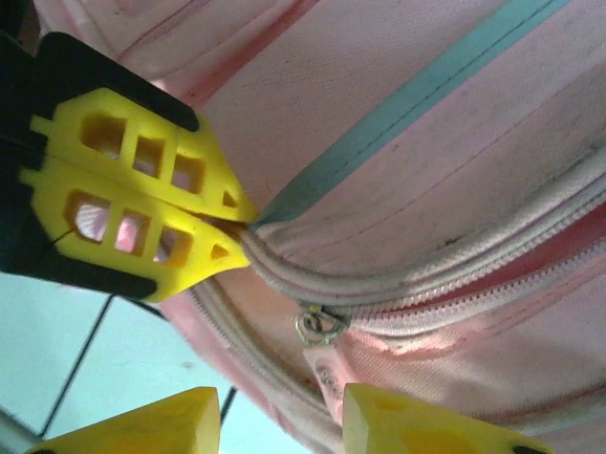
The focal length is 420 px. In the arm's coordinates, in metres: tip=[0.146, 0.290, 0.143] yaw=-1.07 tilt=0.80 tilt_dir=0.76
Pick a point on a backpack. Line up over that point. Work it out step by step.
Backpack: pixel (438, 158)
Where the gripper would land: (313, 401)
Offset right in the picture ≈ 0.043 m
Offset up in the picture ≈ 0.064 m
Picture right, in the arm's axes = (cos(yaw), sin(yaw)) = (cos(-1.07), sin(-1.07)) = (0.480, -0.877)
Picture up, in the arm's axes = (-sin(yaw), cos(yaw)) = (0.877, 0.480)
Move = offset right · picture right + offset up · picture up = 0.043 · (0.480, -0.877) + 0.064 · (0.877, 0.480) = (0.077, -0.007) m
Target = tip + move = (0.146, 0.290) + (0.077, -0.007) = (0.223, 0.283) m
Length of the move = √(0.077² + (-0.007)²) = 0.077 m
Lined up to begin with (within 0.02 m)? 0.077 ≥ 0.02, so no
